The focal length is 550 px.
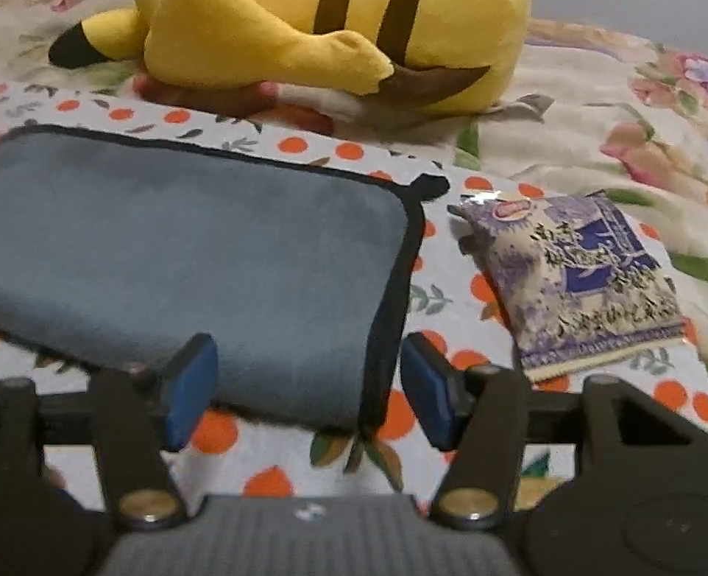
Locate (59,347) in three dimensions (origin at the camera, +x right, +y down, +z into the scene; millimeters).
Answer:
(-132, 30, 222)

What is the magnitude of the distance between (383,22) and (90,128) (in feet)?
0.810

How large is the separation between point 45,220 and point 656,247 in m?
0.399

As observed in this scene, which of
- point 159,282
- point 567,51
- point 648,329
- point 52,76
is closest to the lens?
point 159,282

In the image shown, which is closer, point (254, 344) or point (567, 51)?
point (254, 344)

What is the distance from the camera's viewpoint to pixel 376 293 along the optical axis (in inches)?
10.50

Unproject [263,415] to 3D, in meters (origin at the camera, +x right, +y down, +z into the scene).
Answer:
(-0.037, 0.054, 0.224)

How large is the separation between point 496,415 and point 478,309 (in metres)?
0.207

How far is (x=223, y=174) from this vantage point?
12.88 inches

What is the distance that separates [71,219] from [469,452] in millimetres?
273

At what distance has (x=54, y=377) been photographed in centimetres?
21.8

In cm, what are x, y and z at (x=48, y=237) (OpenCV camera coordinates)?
(-16.4, -2.4, 26.0)

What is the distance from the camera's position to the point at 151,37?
39.0 centimetres

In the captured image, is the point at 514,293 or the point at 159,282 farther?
the point at 514,293

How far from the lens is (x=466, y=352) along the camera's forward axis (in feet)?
0.864

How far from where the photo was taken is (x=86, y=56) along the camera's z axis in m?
0.498

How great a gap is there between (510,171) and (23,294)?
0.366 m

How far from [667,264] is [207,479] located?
31.9 cm

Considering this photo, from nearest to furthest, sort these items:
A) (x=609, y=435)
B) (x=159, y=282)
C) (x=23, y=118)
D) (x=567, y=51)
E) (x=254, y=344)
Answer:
(x=609, y=435)
(x=254, y=344)
(x=159, y=282)
(x=23, y=118)
(x=567, y=51)

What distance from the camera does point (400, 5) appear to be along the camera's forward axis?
0.387 metres

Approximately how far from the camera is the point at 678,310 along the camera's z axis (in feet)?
0.905

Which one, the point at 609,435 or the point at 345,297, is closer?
the point at 609,435

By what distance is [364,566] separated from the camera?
0.051 m
